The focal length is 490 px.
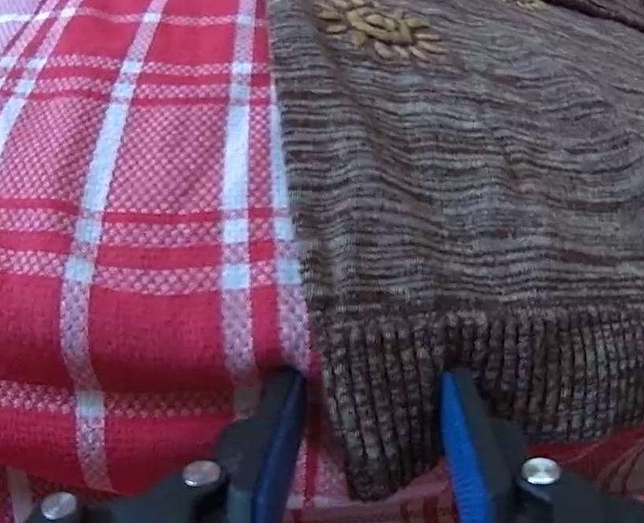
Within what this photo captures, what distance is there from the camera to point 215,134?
0.477 ft

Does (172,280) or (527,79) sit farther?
(527,79)

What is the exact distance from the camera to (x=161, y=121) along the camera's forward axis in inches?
5.64

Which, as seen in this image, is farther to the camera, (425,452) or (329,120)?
(329,120)

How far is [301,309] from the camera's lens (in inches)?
4.67

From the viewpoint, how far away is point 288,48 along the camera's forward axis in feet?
0.56

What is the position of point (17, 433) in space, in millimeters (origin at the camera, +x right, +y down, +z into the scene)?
(-77, 42, 98)

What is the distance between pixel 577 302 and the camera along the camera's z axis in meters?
0.13

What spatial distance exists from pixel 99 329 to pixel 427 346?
0.08 metres

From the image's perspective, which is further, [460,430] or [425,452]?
[425,452]

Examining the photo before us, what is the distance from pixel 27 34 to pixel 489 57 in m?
0.21

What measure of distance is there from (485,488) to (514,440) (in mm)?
17

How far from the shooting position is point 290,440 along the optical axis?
0.09m

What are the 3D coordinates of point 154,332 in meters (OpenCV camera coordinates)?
(-0.040, 0.017, 0.110)

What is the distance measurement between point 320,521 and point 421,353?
9.1cm

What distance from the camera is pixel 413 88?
173 millimetres

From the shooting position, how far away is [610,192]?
16.1cm

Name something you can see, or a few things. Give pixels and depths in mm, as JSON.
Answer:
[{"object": "brown sweater", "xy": [511, 161], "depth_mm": 160}, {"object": "red-and-white checked bedspread", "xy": [13, 161], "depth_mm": 125}]
